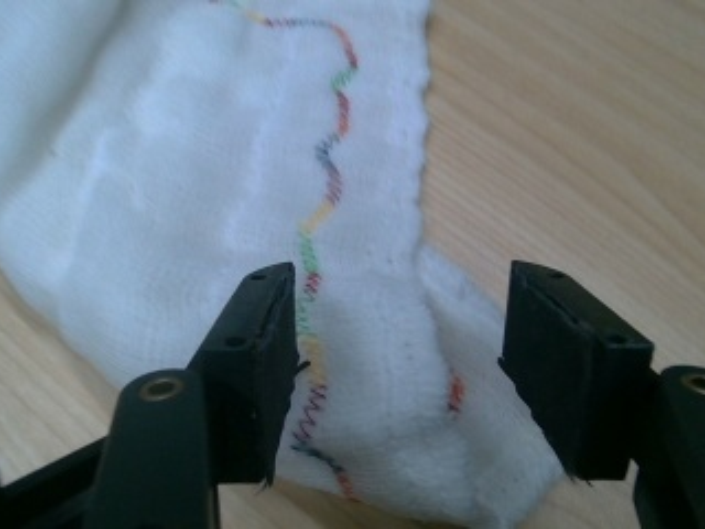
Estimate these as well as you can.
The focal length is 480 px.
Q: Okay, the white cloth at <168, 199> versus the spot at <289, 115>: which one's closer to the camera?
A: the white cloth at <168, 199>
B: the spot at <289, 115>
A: A
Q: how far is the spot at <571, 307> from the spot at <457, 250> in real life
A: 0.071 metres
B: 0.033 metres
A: A
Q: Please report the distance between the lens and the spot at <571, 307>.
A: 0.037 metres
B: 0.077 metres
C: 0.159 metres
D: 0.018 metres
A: B
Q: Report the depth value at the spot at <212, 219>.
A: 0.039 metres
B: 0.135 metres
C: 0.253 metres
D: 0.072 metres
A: B
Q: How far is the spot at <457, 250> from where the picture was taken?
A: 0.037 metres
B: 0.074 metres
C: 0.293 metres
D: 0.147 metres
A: D
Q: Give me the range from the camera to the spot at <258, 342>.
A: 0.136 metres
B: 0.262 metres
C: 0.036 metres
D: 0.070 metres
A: D
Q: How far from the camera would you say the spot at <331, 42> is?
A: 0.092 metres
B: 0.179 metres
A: B
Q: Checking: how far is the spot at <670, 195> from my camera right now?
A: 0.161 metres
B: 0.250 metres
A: A
